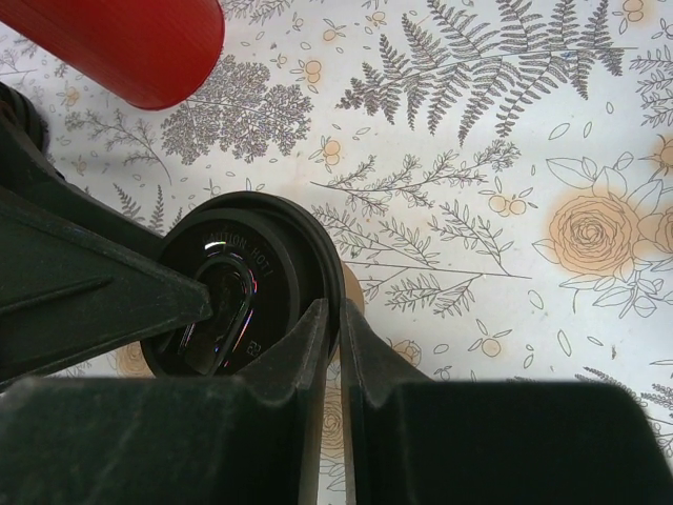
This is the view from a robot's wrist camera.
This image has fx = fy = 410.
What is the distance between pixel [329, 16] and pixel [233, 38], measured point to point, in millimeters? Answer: Around 74mm, point to point.
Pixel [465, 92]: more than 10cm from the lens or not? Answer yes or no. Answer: yes
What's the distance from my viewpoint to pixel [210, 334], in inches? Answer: Its depth is about 6.2in.
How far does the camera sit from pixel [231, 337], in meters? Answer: It's roughly 0.149m from the lens.
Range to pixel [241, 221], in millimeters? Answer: It's 152mm away.
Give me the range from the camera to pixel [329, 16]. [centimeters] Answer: I'd estimate 27.5cm.
